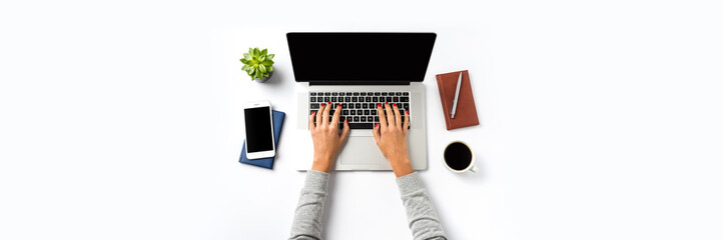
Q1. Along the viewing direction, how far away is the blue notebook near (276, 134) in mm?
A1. 999

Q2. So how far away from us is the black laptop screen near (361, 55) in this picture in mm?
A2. 915

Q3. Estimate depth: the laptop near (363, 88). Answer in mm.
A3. 1008

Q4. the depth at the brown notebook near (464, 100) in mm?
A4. 1036

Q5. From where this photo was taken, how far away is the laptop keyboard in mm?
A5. 1008

